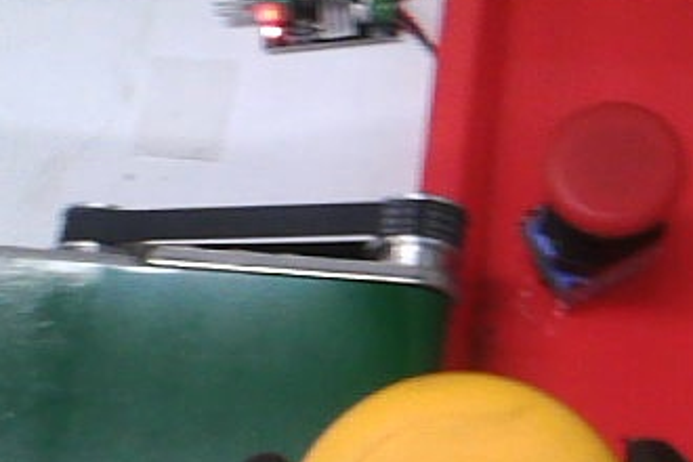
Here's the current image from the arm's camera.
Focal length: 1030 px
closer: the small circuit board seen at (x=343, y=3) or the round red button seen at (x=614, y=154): the round red button
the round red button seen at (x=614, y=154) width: 1.4 inches
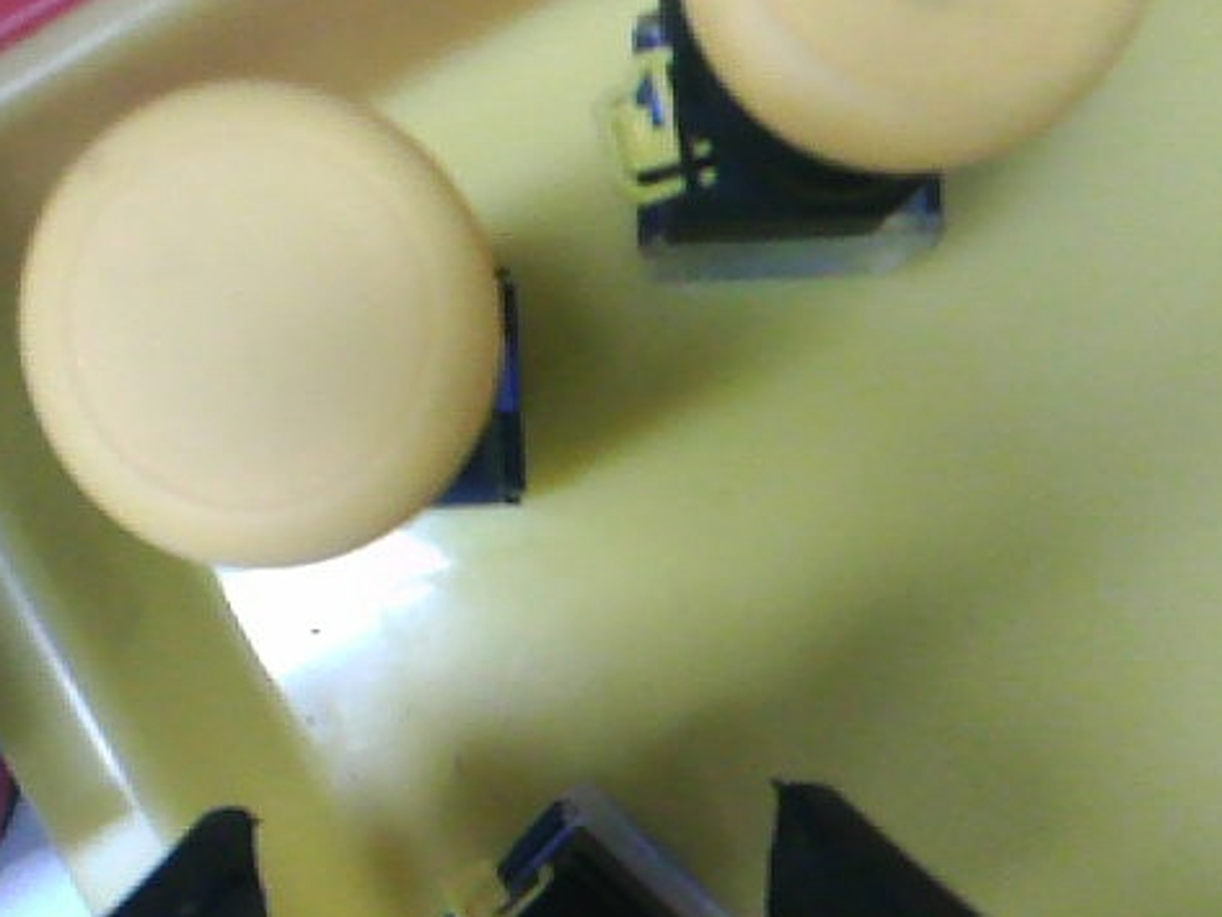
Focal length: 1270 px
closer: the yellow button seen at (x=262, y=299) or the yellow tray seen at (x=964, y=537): the yellow button
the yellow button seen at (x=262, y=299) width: 1.5 inches
